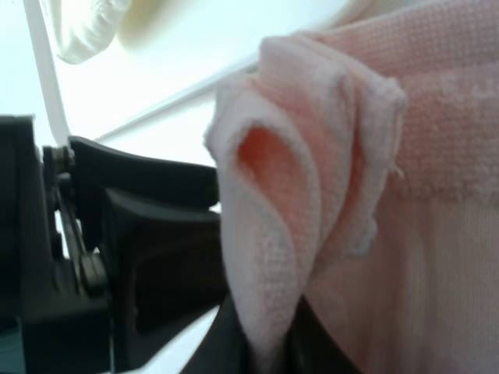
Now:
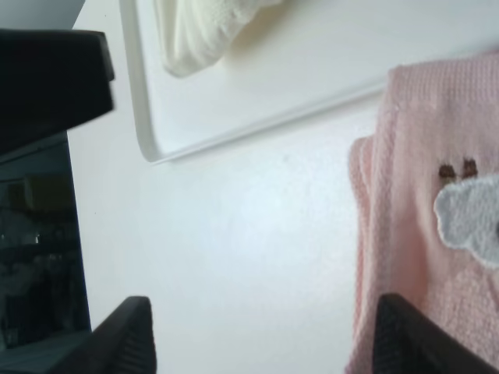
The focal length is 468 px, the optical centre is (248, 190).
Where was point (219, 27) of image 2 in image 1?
[99, 15]
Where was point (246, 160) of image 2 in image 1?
[150, 140]
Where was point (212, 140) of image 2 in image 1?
[119, 122]
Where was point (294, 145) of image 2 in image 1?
[187, 122]
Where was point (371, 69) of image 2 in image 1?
[237, 50]
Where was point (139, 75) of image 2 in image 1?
[47, 62]
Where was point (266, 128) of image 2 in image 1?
[163, 108]
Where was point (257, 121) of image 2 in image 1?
[155, 102]
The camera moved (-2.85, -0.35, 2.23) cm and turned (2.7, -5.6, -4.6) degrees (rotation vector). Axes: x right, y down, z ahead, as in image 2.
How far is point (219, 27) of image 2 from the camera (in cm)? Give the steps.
Same point in image 1: (99, 15)
Lens distortion: small
Without the rotation = (99, 15) rotated by (-2.7, 5.6, 4.6) degrees = (163, 35)
Shift in x = 163 - 219 = -56 px
Pixels from centre = 163 - 248 = -85 px
Depth = (focal length * move right - pixels from centre * move ahead) / shift = (468 * (-2.85) - (-85) * 2.23) / (-56) = (-1333.8 - (-189.55)) / (-56) = -1144.25 / (-56) = 20.4 cm
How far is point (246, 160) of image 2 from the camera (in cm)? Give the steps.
Same point in image 1: (150, 140)
Lens distortion: small
Without the rotation = (150, 140) rotated by (-2.7, 5.6, 4.6) degrees = (201, 157)
Shift in x = 201 - 246 = -45 px
Pixels from centre = 201 - 248 = -47 px
Depth = (focal length * move right - pixels from centre * move ahead) / shift = (468 * (-2.85) - (-47) * 2.23) / (-45) = (-1333.8 - (-104.81)) / (-45) = -1228.99 / (-45) = 27.3 cm
